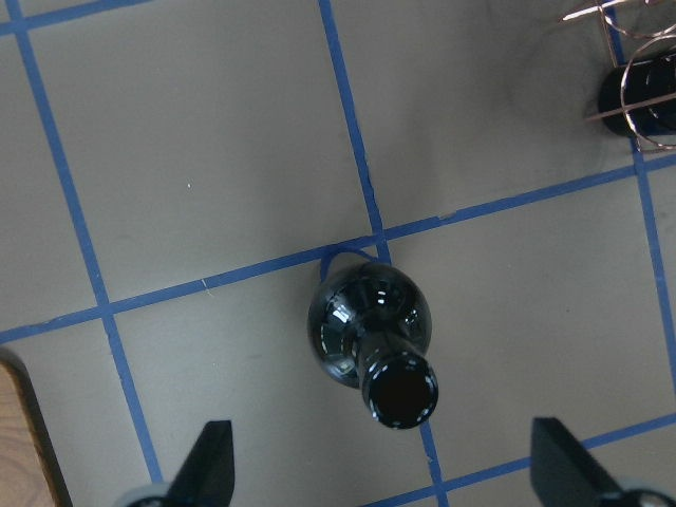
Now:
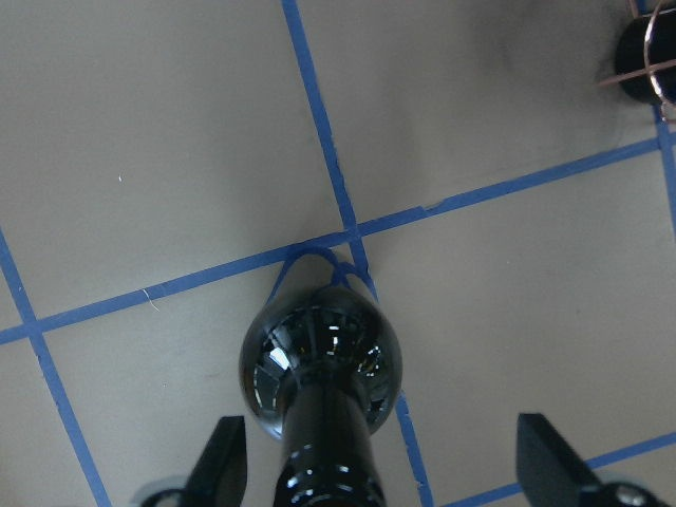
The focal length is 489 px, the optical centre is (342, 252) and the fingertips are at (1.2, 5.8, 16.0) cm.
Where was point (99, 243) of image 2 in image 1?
[167, 239]
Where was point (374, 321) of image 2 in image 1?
[412, 291]
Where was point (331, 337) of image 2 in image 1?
[380, 299]
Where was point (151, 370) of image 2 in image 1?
[204, 349]
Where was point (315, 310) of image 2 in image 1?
[365, 279]
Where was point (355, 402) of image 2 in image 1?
[405, 338]
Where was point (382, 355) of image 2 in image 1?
[418, 318]
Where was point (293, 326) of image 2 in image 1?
[348, 293]
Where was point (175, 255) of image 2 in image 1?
[231, 251]
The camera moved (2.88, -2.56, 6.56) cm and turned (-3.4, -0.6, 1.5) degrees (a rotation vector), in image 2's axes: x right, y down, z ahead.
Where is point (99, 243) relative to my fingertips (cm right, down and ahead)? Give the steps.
Match in image 1: (167, 239)
Lens distortion: small
Corrected for the turn = (167, 239) rotated by (3.4, 0.6, -1.5) degrees = (172, 215)
Disparity in x = 172 - 99 = 73 px
Pixels from centre = 172 - 342 = -170 px
Depth = (focal length * move right - pixels from centre * move ahead) / disparity = (489 * 2.88 - (-170) * 6.56) / 73 = (1408.32 - (-1115.2)) / 73 = 2523.52 / 73 = 34.6 cm
Right of the camera = (x - centre x) * depth / focal length = (99 - 342) * 34.6 / 489 = -17.2 cm
Down from the camera = (y - centre y) * depth / focal length = (243 - 252) * 34.6 / 489 = -0.6 cm
From the fingertips = (right, down, depth) - fingertips = (-17.2, -0.6, 34.6) - (1.2, 5.8, 16.0) = (-18.4, -6.4, 18.6) cm
Between the fingers? no
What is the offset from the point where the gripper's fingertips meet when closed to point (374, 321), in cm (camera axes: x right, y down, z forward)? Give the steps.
Match in image 1: (412, 291)
Lens distortion: small
Corrected for the turn = (412, 291) rotated by (3.4, 0.6, -1.5) degrees = (418, 260)
Disparity in y = 260 - 321 = -61 px
Pixels from centre = 260 - 252 = 8 px
Depth = (focal length * move down - pixels from centre * move ahead) / disparity = (489 * (-2.56) - 8 * 6.56) / (-61) = (-1251.84 - 52.48) / (-61) = -1304.32 / (-61) = 21.4 cm
Right of the camera = (x - centre x) * depth / focal length = (374 - 342) * 21.4 / 489 = 1.4 cm
Down from the camera = (y - centre y) * depth / focal length = (321 - 252) * 21.4 / 489 = 3.0 cm
From the fingertips = (right, down, depth) - fingertips = (1.4, 3.0, 21.4) - (1.2, 5.8, 16.0) = (0.2, -2.8, 5.4) cm
Between the fingers? no
